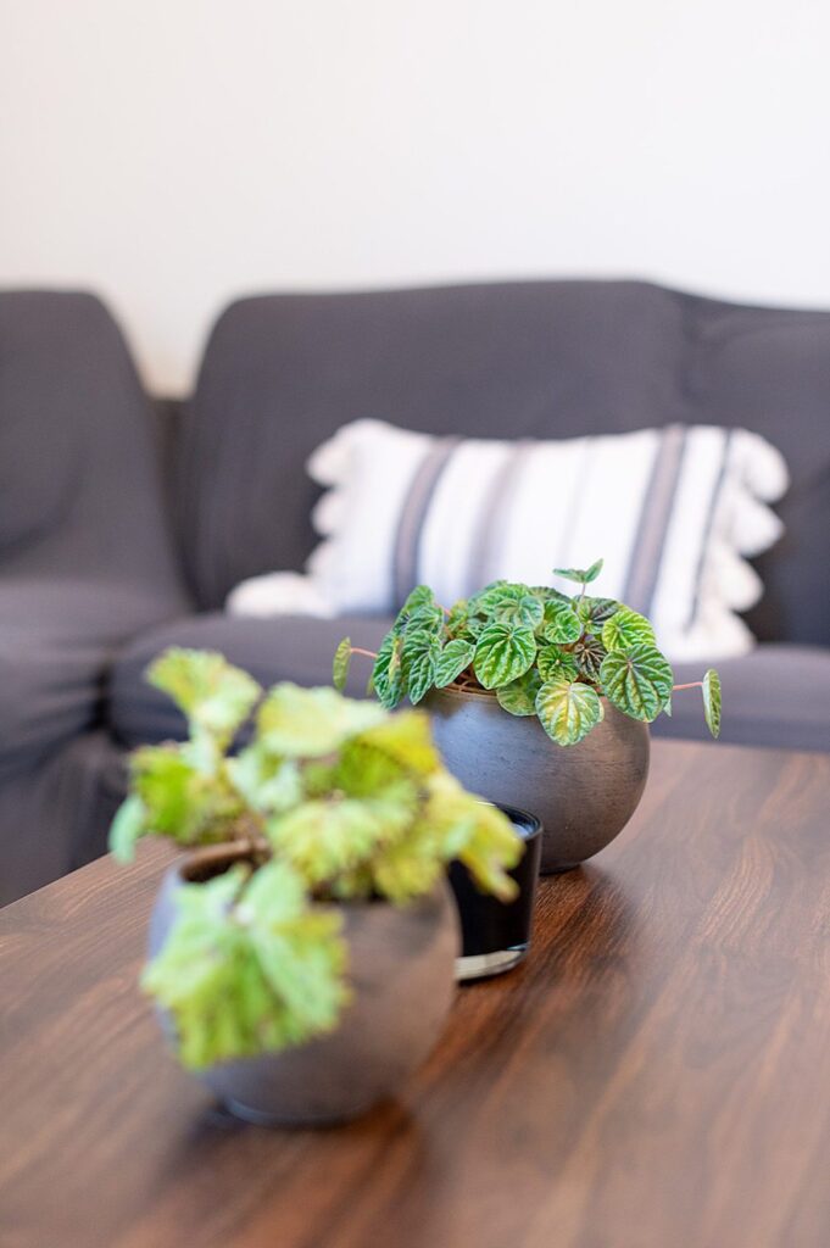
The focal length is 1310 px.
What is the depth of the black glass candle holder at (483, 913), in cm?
69.7
